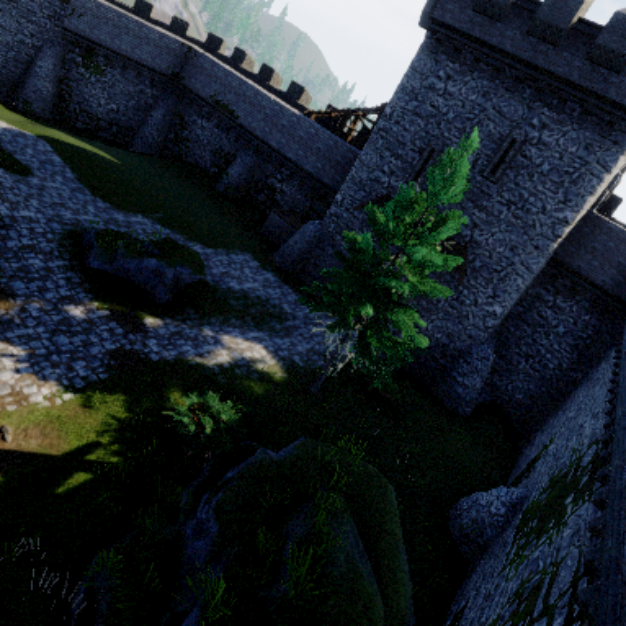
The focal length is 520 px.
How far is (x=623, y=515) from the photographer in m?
7.83

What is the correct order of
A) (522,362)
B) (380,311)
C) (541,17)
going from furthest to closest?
(522,362)
(541,17)
(380,311)

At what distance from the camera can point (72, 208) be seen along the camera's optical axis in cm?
2164

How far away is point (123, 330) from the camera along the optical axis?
1755cm

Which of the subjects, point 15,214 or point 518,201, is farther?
point 518,201

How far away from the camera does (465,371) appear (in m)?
24.8

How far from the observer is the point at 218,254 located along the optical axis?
2559 cm

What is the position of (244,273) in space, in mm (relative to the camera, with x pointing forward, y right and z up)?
(25354, -3399, 2051)

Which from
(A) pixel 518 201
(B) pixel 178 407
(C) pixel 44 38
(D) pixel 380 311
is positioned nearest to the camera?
(B) pixel 178 407

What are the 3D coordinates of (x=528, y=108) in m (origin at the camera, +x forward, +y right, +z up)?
(21.51, 9.02, 8.67)

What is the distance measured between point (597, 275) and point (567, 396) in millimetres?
5643

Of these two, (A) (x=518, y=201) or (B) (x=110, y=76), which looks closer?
(A) (x=518, y=201)

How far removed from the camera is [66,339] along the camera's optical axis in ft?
52.6

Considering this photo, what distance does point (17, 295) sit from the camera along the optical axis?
1639 centimetres

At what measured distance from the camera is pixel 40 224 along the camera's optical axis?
19.3 meters

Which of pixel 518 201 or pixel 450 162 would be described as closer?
pixel 450 162

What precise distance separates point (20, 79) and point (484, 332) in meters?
34.0

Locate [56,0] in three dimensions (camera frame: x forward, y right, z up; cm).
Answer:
(3122, -1703, 2071)

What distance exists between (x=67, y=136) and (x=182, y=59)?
997 centimetres

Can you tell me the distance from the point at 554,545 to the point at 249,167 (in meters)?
27.0

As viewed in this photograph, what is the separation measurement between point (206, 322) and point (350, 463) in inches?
332

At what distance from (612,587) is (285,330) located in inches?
687

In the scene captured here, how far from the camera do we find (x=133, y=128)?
120 feet
